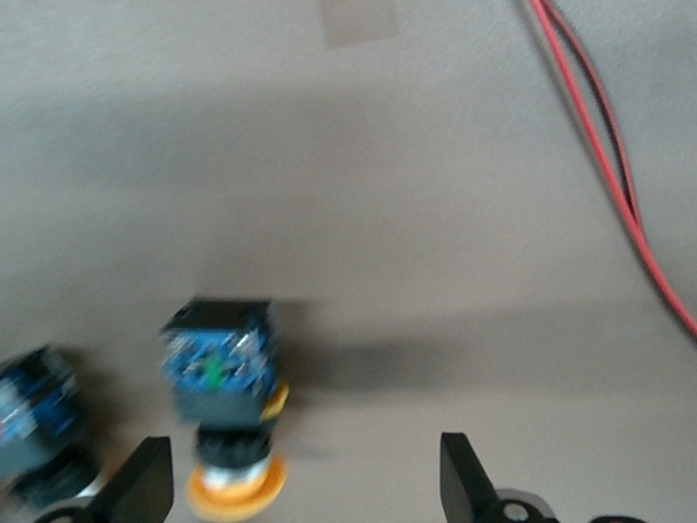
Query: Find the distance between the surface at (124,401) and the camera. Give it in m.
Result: approximately 0.222m
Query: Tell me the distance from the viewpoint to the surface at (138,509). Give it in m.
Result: approximately 0.126m
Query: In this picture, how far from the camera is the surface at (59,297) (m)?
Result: approximately 0.204m
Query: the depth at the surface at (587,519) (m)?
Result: approximately 0.225m
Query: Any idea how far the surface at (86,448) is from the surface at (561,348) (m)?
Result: approximately 0.206m
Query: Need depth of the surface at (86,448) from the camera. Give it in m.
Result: approximately 0.220m
